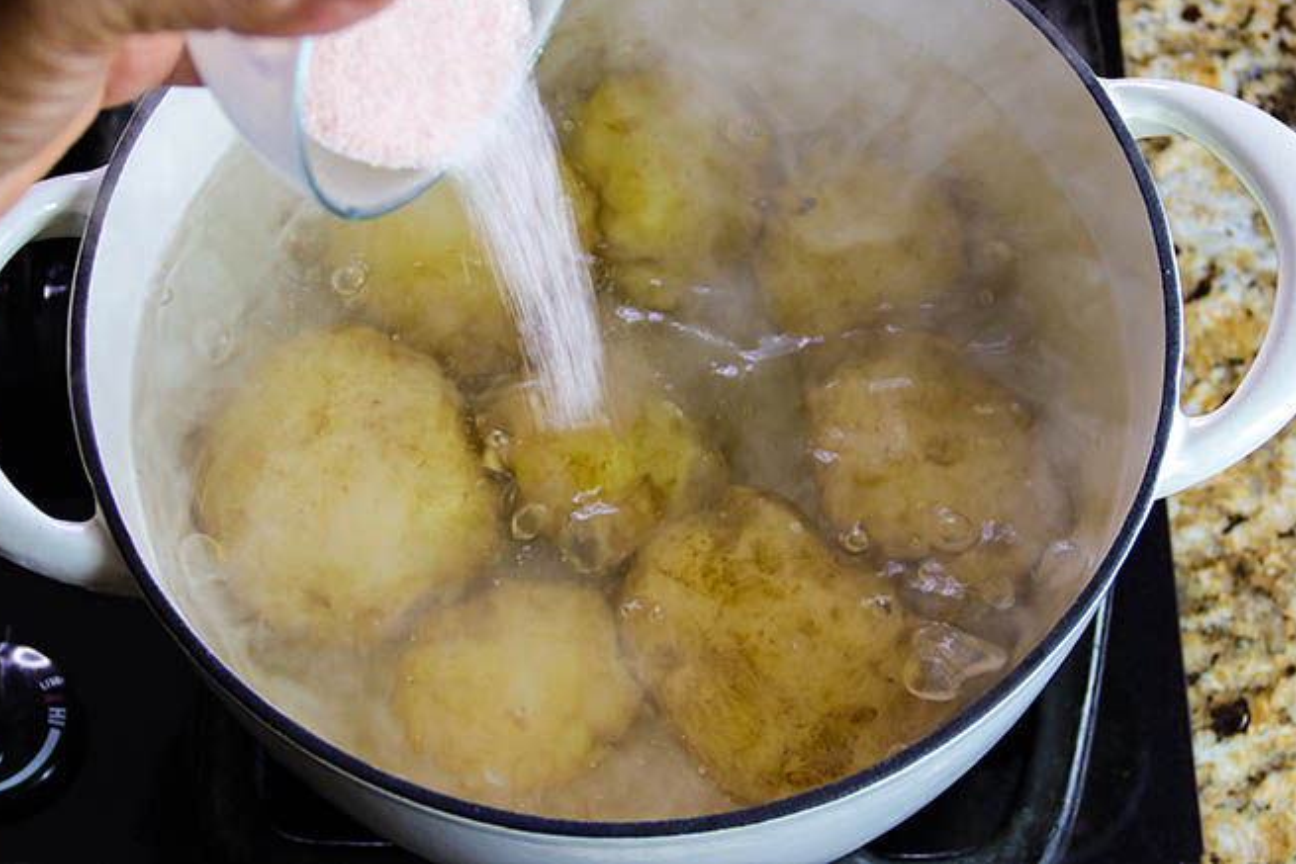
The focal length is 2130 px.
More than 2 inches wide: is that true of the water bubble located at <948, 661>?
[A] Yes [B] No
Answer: B
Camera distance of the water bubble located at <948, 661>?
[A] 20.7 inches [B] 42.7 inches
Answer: A
